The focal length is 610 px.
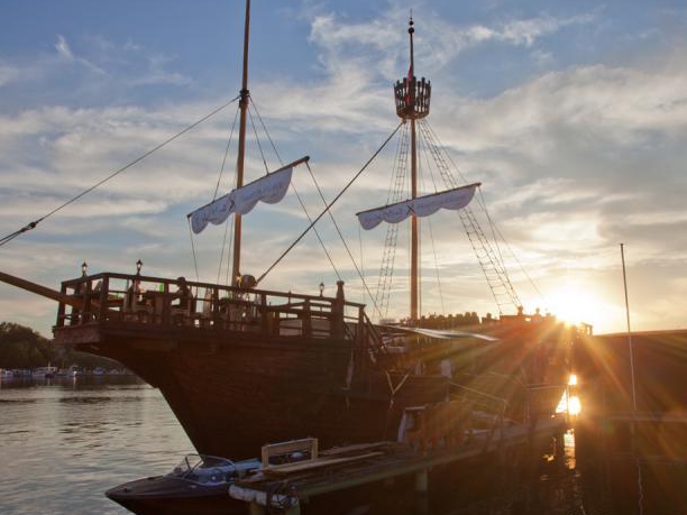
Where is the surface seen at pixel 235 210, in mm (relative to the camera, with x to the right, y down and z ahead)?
(-4063, -1757, 22962)

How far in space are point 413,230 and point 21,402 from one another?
44744mm

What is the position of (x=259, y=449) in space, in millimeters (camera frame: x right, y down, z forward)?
(-2106, 4856, 15271)

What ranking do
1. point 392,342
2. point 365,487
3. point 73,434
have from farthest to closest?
point 73,434 → point 392,342 → point 365,487

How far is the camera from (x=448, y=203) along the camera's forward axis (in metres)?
31.8

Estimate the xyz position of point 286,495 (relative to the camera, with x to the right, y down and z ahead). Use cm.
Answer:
(-110, 463, 1171)

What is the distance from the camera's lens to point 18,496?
17.2 metres

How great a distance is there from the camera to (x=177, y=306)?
14469 millimetres

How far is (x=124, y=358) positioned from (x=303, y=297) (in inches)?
177

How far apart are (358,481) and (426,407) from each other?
4.28 meters

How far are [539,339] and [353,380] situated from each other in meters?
10.8

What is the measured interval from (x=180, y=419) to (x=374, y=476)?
16.6 ft

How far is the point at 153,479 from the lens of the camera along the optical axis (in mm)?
13664

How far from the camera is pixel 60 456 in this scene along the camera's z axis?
81.8ft

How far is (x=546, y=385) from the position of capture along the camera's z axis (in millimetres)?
23096

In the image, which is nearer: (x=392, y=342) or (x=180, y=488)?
(x=180, y=488)

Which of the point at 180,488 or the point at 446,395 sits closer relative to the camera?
the point at 180,488

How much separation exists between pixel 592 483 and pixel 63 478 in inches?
655

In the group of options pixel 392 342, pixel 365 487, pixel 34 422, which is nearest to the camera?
pixel 365 487

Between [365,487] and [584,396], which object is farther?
[584,396]

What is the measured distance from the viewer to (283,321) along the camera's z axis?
15.8 meters

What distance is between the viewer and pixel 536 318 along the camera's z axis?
79.1 ft

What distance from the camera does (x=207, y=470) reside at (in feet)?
44.5
